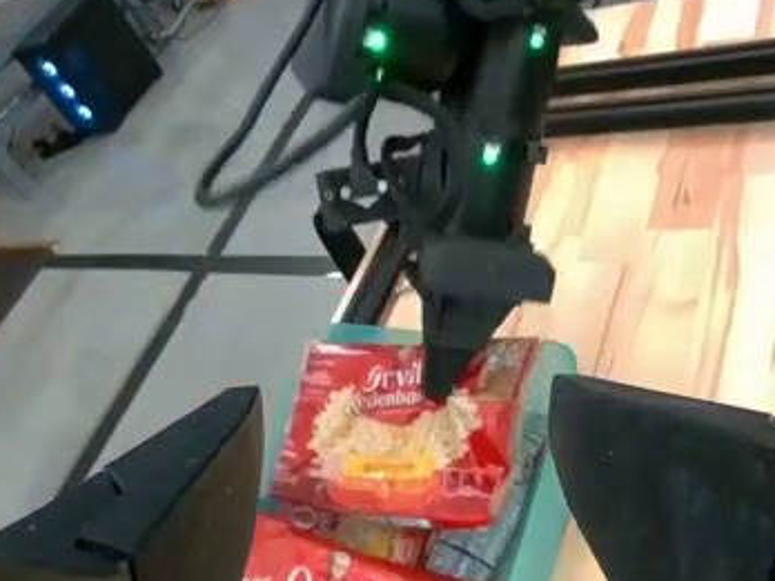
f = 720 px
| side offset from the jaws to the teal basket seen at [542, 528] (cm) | right: 9.3 |
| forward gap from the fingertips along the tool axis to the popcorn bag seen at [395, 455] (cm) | 25.1 |
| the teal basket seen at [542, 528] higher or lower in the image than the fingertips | lower |
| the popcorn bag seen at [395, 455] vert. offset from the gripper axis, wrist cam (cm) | down: 17.0 |
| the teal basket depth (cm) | 35.7 |
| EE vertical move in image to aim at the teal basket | down |
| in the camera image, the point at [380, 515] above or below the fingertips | below |
